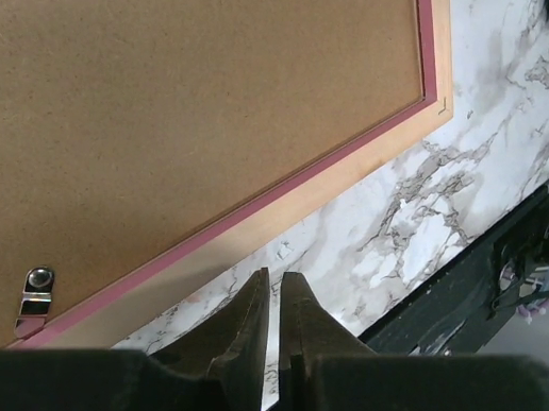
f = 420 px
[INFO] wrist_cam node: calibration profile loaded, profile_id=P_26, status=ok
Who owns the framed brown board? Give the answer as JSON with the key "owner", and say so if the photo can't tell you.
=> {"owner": "cannot tell from the photo"}
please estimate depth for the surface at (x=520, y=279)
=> 39.1 centimeters
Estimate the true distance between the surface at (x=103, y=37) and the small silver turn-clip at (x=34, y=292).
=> 7.8 centimeters
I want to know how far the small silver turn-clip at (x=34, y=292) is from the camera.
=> 12.8 centimeters
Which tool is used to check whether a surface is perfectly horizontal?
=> A spirit level
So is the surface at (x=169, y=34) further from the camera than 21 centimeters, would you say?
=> no
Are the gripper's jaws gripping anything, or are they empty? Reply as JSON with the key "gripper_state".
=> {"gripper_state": "empty"}
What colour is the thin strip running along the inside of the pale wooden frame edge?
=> Dusty pink or reddish
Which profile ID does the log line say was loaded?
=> The log line says profile P_26 was loaded.
